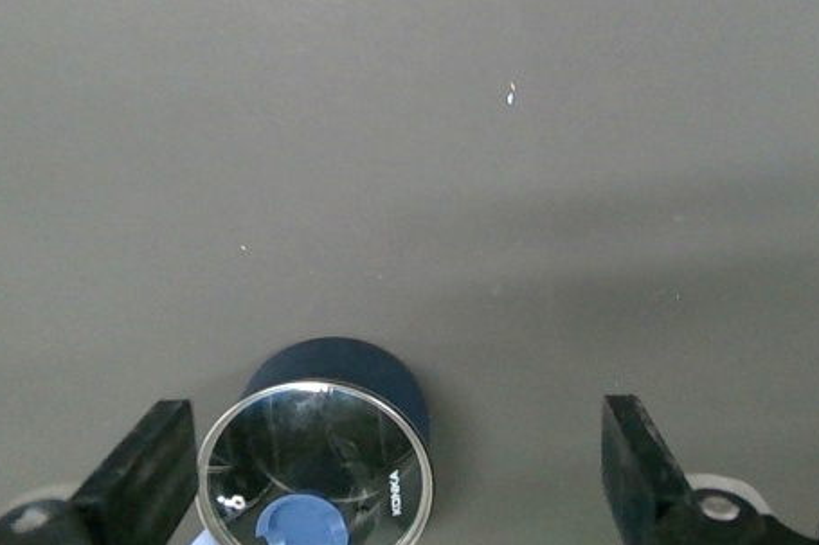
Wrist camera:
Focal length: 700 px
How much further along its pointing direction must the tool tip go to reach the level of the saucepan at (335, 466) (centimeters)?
33.3 cm
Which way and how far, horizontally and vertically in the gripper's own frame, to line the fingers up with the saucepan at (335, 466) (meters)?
0.071 m left, 0.180 m down
